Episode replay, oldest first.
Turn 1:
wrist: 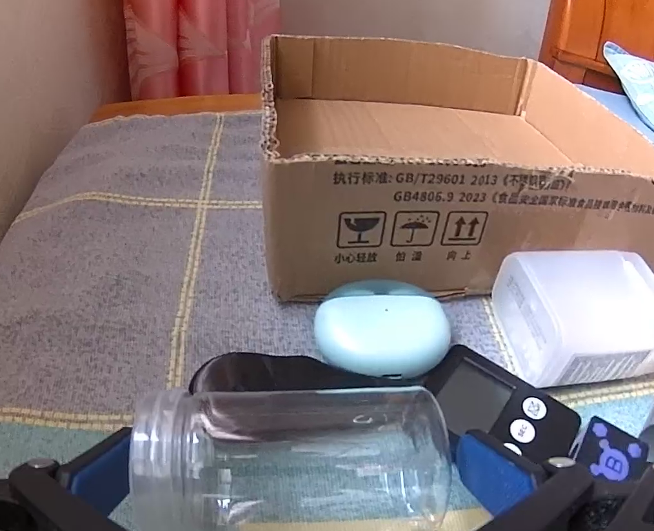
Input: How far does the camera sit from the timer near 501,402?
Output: 18.6 centimetres
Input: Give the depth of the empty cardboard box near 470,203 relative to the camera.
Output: 20.3 centimetres
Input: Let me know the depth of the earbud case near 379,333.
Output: 19.5 centimetres
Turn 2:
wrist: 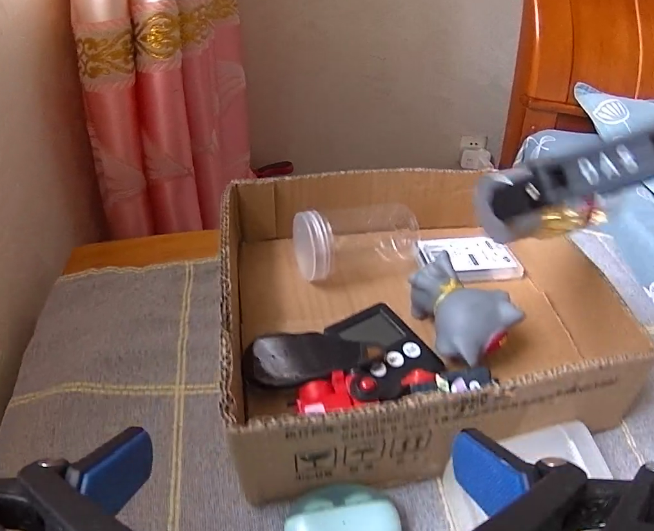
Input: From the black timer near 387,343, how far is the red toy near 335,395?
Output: 6.5 centimetres
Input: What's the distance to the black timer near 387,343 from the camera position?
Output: 30.7 centimetres
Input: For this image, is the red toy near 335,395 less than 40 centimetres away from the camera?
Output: yes
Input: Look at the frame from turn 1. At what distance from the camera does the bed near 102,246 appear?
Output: 25.1 centimetres
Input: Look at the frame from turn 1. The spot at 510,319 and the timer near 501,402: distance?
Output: 4.6 centimetres
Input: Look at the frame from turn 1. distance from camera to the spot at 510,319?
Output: 21.7 centimetres
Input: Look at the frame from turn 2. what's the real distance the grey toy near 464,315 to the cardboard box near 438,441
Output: 9.0 centimetres
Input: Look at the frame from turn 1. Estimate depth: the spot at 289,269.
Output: 21.5 centimetres
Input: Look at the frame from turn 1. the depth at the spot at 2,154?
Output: 28.6 centimetres
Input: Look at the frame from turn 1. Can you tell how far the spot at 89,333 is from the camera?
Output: 20.5 centimetres
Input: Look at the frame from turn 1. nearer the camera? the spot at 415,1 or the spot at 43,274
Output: the spot at 43,274
